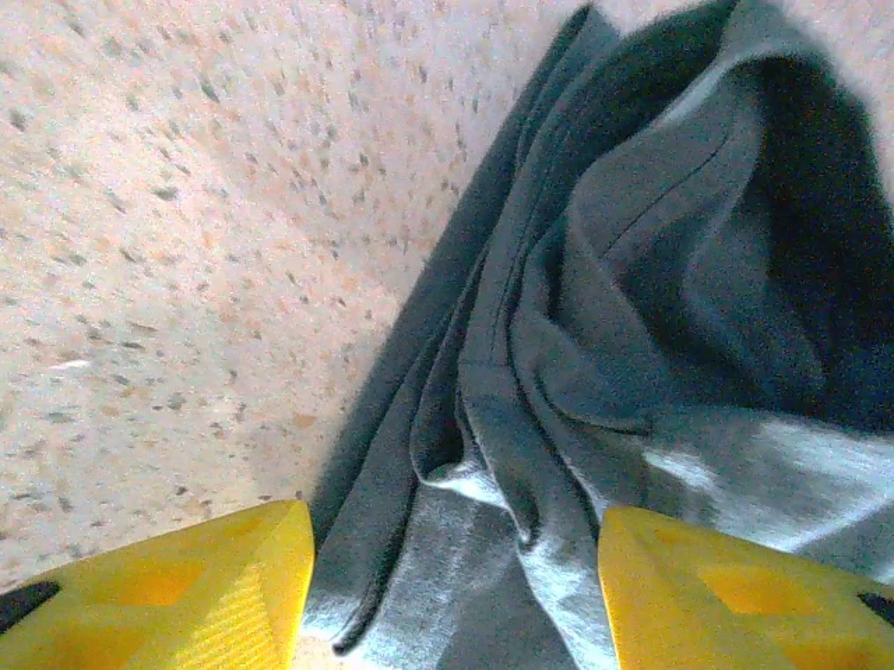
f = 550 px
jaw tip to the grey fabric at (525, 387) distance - 4 cm
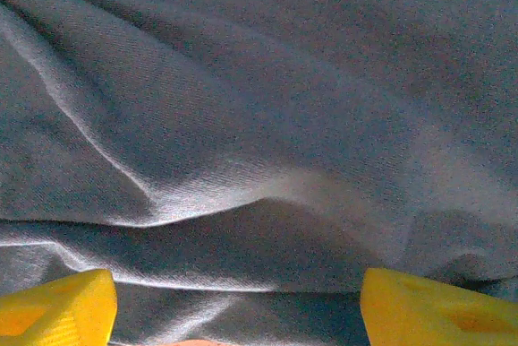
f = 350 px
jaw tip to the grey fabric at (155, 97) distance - 7 cm
